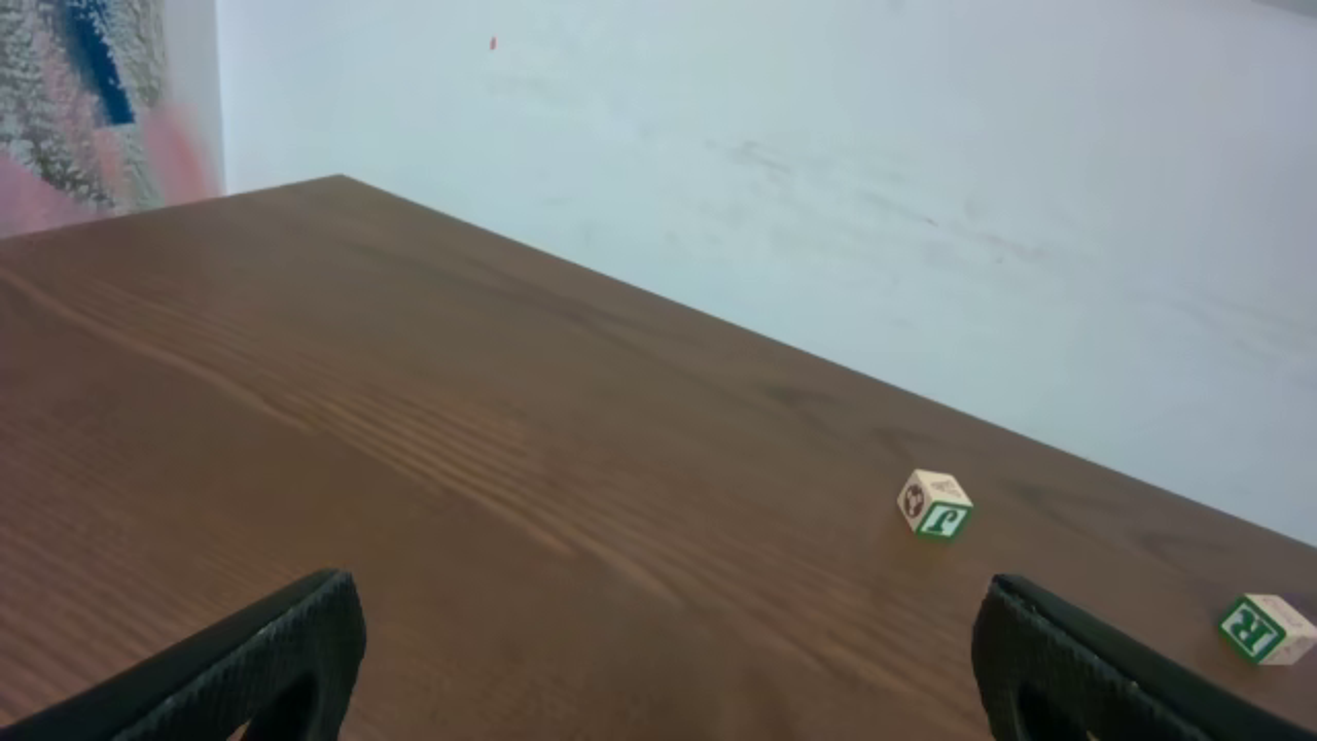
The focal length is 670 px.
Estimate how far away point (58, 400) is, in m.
0.336
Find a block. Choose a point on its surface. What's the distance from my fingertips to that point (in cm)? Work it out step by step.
Where the fingertips would meet: at (656, 607), depth ≈ 9.5 cm
Block: at (935, 503), depth ≈ 41.3 cm
Ahead = object depth - fingertip depth = 41.3 - 9.5 = 31.8 cm
Right of the fingertips ≈ 16.9 cm
Down from the fingertips ≈ 4.8 cm
Distance = √(ahead² + right² + down²) = √(31.8² + 16.9² + 4.8²) = 36.3 cm
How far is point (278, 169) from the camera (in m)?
0.792
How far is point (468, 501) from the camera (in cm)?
35.0
